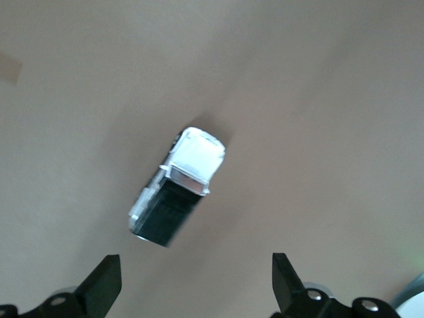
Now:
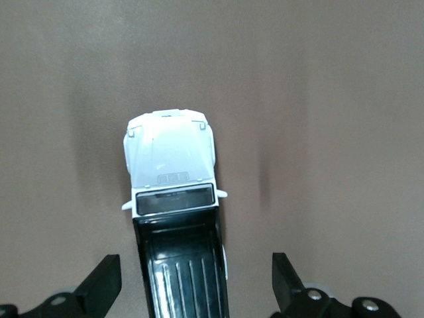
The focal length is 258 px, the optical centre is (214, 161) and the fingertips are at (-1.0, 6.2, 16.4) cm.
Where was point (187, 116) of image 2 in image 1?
[217, 146]
